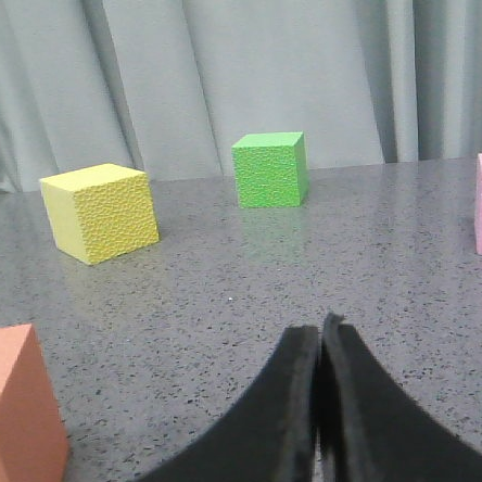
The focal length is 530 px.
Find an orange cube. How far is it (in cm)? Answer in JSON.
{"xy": [17, 429], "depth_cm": 17.5}
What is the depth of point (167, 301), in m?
0.345
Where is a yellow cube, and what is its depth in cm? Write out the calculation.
Location: (99, 206)
Edge pixels: (51, 225), (151, 202)
Size in pixels = √((151 − 51)² + (225 − 202)²) = 103 px
Actual size ≈ 8.2 cm
Distance from the camera = focal length × actual size / size in pixels = 530 × 8.2 / 103 = 42.2 cm
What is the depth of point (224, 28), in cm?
58.8
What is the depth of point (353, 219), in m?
0.465
